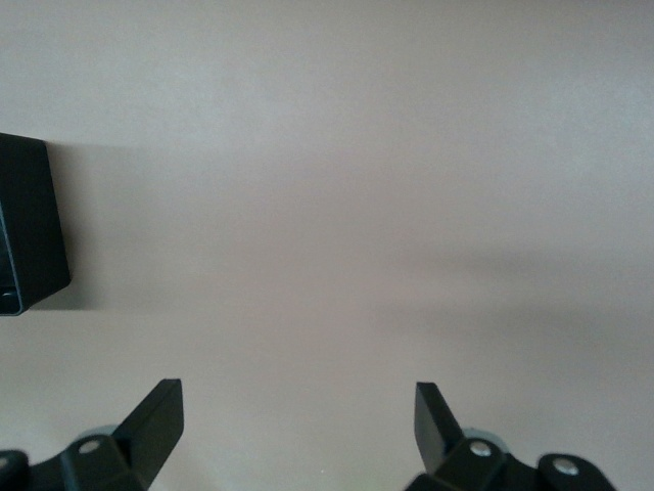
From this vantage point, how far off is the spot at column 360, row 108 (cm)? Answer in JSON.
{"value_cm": 52.7}
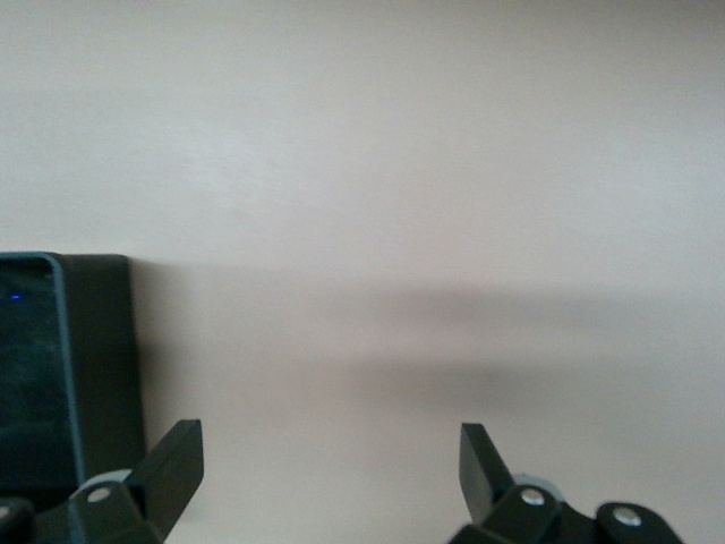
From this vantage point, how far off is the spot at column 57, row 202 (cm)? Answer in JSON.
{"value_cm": 39.5}
